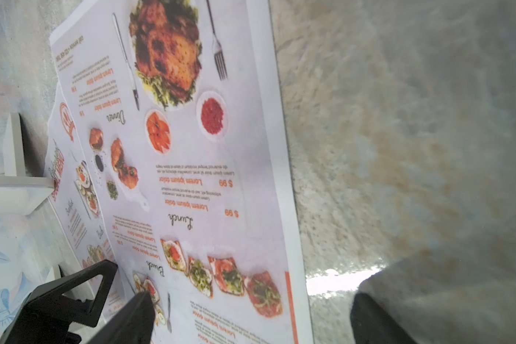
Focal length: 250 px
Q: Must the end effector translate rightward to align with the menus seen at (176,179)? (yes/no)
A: no
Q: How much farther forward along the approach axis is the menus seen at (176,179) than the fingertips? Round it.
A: 6 cm
